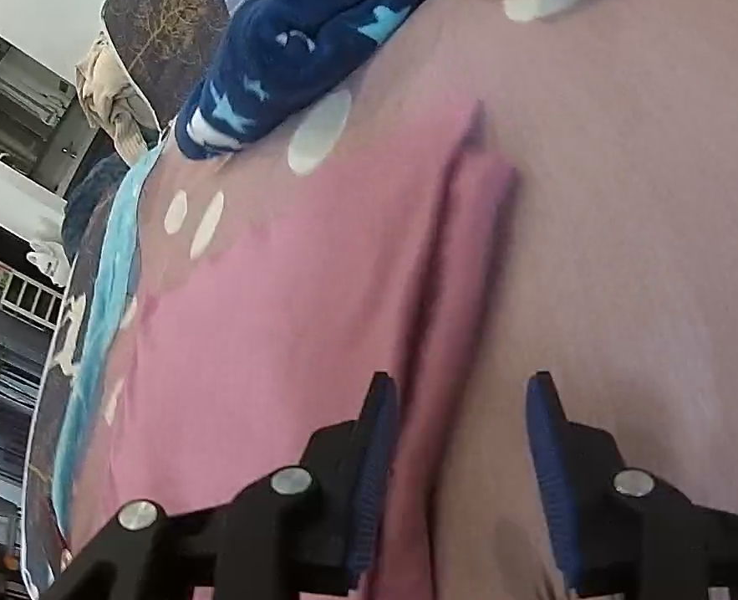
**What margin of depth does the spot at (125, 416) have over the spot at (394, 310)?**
10.4 inches

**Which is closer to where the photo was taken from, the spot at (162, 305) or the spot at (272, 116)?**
The spot at (272, 116)

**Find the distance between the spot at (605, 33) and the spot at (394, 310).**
5.5 inches

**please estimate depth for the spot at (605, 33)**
6.6 inches

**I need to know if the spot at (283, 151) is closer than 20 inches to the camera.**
Yes

